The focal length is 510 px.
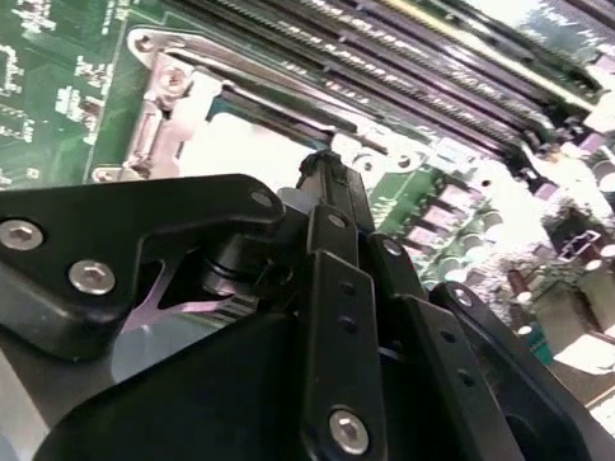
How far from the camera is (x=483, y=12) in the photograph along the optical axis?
0.477 feet

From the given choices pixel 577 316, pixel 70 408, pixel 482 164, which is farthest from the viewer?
pixel 577 316

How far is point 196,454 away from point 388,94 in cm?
12.8

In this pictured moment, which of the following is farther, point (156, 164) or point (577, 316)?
point (577, 316)

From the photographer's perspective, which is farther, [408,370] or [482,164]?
[482,164]

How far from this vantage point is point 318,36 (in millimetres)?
149

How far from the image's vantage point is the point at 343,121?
6.57 inches

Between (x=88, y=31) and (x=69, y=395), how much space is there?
0.405ft

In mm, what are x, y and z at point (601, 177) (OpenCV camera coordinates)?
(102, -18, 175)

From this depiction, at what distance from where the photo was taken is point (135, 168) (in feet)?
0.593

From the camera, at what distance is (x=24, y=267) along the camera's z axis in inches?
2.71

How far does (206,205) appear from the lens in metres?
0.103

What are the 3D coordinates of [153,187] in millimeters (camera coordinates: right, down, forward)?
(-31, -9, 99)

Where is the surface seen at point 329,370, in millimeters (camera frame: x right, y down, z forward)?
(3, 20, 74)

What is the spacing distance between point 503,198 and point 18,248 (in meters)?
0.166

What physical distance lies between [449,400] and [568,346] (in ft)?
0.473

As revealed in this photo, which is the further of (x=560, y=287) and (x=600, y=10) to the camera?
(x=560, y=287)

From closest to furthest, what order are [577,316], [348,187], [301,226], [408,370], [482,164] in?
1. [408,370]
2. [301,226]
3. [348,187]
4. [482,164]
5. [577,316]

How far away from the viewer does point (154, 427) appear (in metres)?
0.061

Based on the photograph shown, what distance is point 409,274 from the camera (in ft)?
0.403

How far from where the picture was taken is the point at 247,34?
0.148m

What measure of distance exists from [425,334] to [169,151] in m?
0.113

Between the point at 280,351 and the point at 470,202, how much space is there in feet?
0.421
